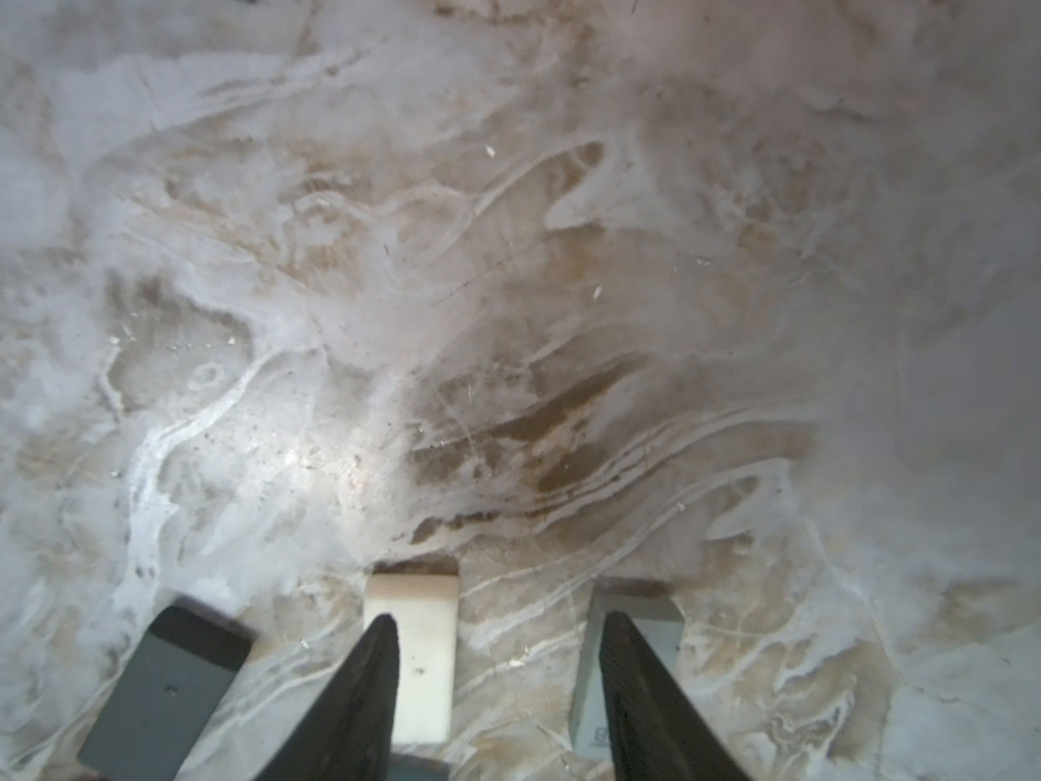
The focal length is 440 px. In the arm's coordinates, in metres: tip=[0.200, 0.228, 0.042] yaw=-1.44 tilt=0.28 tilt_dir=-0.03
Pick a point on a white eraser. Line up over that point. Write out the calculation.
White eraser: at (428, 649)
Going straight down, the gripper lands at: (500, 561)
Gap right in the image ≈ -0.020 m
Gap up in the image ≈ -0.020 m
Image right, in the arm's axes = (cos(yaw), sin(yaw)) = (cos(-1.44), sin(-1.44)) = (0.130, -0.991)
Image up, in the arm's axes = (-sin(yaw), cos(yaw)) = (0.991, 0.130)
Move = gap right × image right + gap up × image up = -0.020 × (0.130, -0.991) + (-0.020) × (0.991, 0.130) = (-0.022, 0.017) m
Target = tip + move = (0.200, 0.228) + (-0.022, 0.017) = (0.178, 0.245) m
Distance to move = √((-0.022)² + 0.017²) = 0.028 m
Already lined up (within 0.02 m)? 0.028 ≥ 0.02, so no
